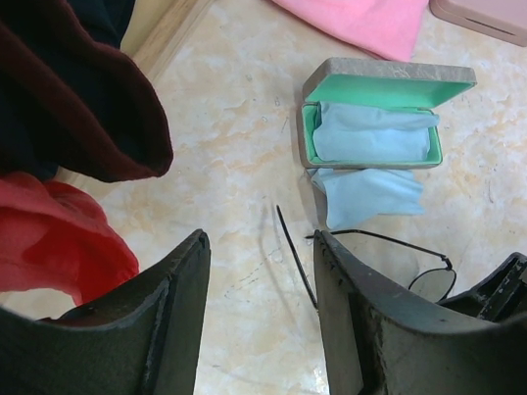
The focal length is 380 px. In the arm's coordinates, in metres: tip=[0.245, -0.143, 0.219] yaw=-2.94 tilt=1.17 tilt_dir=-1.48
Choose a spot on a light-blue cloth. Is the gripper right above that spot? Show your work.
Light-blue cloth: at (364, 134)
Where the gripper would land: (206, 276)
Error right in the image ≈ 0.161 m
Error up in the image ≈ 0.150 m
Image right, in the arm's axes = (cos(yaw), sin(yaw)) = (cos(-2.94), sin(-2.94)) = (-0.980, -0.200)
Image up, in the arm's axes = (-sin(yaw), cos(yaw)) = (0.200, -0.980)
Move = error right * image right + error up * image up = 0.161 * (-0.980, -0.200) + 0.150 * (0.200, -0.980) = (-0.128, -0.179) m
Target = tip + move = (0.245, -0.143) + (-0.128, -0.179) = (0.117, -0.322) m
Length of the move = sqrt((-0.128)^2 + (-0.179)^2) = 0.220 m
Lined up (within 0.02 m)? 0.220 >= 0.02, so no
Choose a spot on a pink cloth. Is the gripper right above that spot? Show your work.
Pink cloth: at (366, 0)
Where the gripper would land: (206, 276)
Error right in the image ≈ 0.164 m
Error up in the image ≈ 0.305 m
Image right, in the arm's axes = (cos(yaw), sin(yaw)) = (cos(-2.94), sin(-2.94)) = (-0.980, -0.200)
Image up, in the arm's axes = (-sin(yaw), cos(yaw)) = (0.200, -0.980)
Move = error right * image right + error up * image up = 0.164 * (-0.980, -0.200) + 0.305 * (0.200, -0.980) = (-0.100, -0.332) m
Target = tip + move = (0.245, -0.143) + (-0.100, -0.332) = (0.145, -0.475) m
Length of the move = sqrt((-0.100)^2 + (-0.332)^2) = 0.347 m
Lined up (within 0.02 m)? 0.347 >= 0.02, so no
